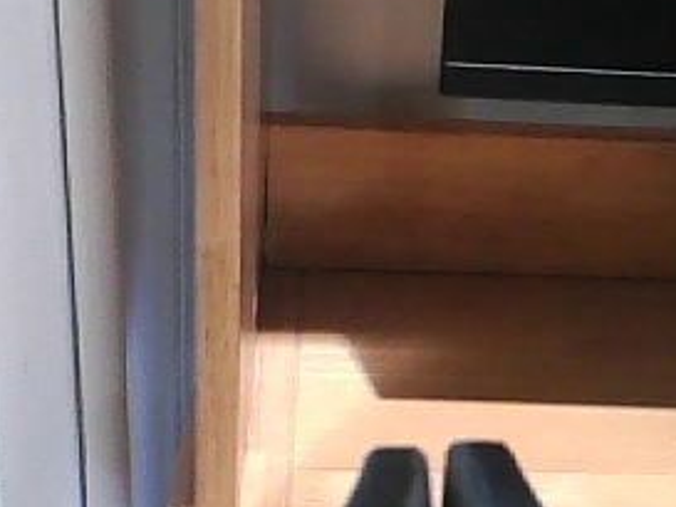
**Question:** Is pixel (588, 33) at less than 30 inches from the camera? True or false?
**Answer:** True.

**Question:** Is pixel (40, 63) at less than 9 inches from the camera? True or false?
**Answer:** False.

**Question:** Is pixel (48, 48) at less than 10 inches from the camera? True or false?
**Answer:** False.

